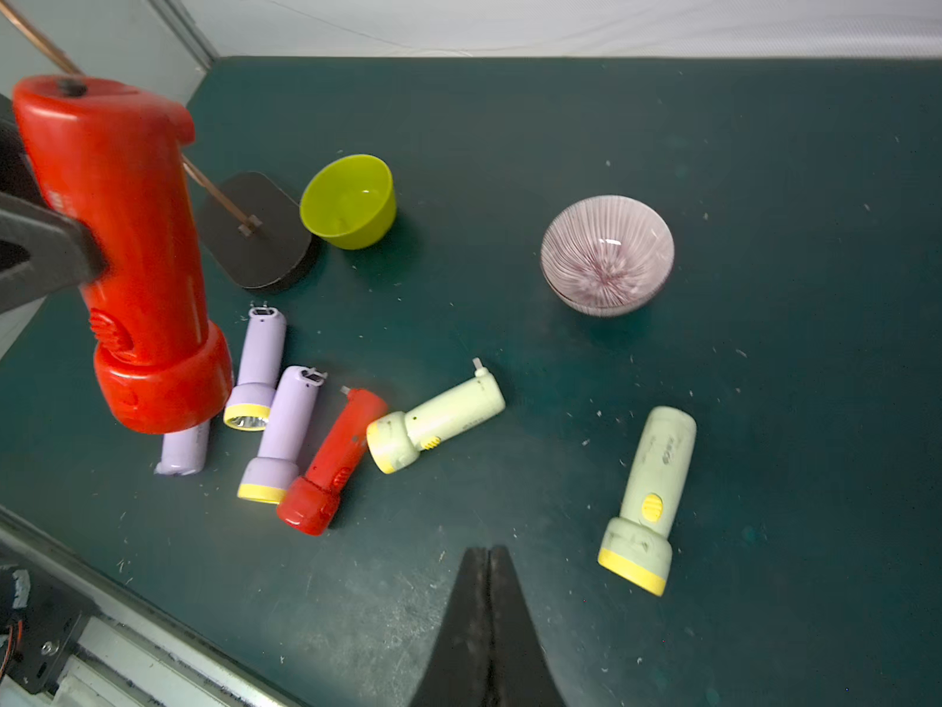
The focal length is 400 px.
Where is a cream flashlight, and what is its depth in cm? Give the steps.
Pixel: (406, 433)
Edge pixels: (372, 456), (494, 380)
Apparent size = sqrt((494 - 372)^2 + (456 - 380)^2) = 144 px
True size ≈ 12.1 cm
Depth = focal length * true size / apparent size = 400 * 12.1 / 144 = 33.6 cm
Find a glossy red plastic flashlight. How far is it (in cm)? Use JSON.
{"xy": [104, 134], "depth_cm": 11.8}
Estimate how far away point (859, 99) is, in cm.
42.4
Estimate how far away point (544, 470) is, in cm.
34.4
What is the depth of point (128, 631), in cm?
36.9
